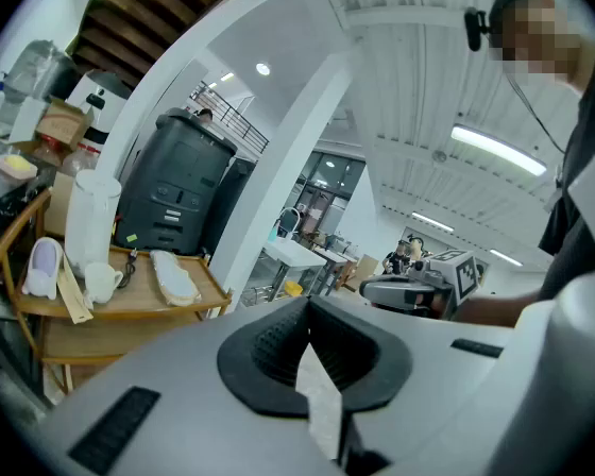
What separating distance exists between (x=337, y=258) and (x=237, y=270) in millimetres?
1773

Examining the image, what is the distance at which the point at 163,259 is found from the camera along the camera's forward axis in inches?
19.58

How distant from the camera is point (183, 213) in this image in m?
0.949

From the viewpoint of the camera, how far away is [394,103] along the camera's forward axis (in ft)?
4.566

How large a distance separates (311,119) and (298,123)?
107 millimetres

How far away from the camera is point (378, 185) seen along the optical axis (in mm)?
3802

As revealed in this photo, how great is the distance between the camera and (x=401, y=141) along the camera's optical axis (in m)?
2.011

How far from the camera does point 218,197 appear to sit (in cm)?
139.3

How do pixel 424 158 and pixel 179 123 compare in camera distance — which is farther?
pixel 424 158

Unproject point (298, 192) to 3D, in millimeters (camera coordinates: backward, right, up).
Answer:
(-6159, 10, 1790)

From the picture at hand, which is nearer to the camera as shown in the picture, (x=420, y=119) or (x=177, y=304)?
(x=177, y=304)

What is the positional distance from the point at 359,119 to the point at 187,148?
2.327 meters

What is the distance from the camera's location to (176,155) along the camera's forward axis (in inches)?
29.64

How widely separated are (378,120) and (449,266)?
262.9cm

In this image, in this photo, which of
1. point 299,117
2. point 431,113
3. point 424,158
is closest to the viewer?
point 299,117

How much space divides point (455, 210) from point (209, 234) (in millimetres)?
5003

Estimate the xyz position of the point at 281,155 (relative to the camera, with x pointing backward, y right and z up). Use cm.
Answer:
(-98.0, -11.5, 54.6)

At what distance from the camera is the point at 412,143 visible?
1894 mm

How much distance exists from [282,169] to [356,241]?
479.4cm

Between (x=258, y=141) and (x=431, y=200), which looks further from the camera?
(x=258, y=141)

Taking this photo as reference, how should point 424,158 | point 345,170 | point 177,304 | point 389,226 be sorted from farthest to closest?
point 345,170 → point 389,226 → point 424,158 → point 177,304

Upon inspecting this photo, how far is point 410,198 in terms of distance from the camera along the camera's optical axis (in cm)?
362.8

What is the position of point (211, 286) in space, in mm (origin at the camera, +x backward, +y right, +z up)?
(-596, -340, -196)
